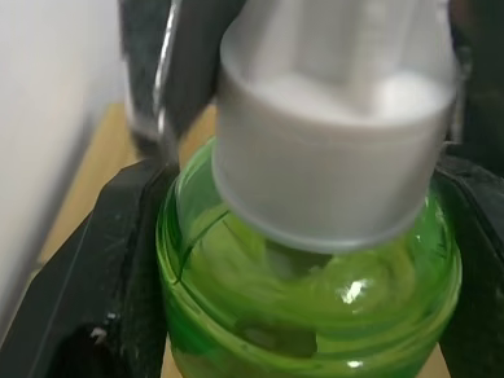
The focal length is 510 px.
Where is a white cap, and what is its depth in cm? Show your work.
Location: (336, 92)
Opposite edges: (234, 24), (450, 37)
Size in pixels = sqrt((450 - 234)^2 + (37 - 24)^2) = 216 px
True size: about 2.4 cm
Depth = focal length * true size / size in pixels = 510 * 2.4 / 216 = 5.7 cm
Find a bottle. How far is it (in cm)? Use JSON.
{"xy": [310, 267], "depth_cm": 6.1}
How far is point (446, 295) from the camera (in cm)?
6.6
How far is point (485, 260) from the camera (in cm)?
6.4
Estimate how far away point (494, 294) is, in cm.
6.3
